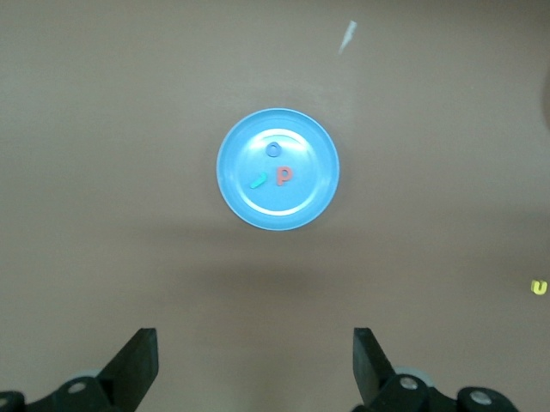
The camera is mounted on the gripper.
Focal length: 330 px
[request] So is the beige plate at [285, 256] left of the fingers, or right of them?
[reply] The camera can't see the beige plate from here.
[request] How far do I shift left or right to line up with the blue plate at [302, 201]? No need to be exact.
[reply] Right 0.05 m
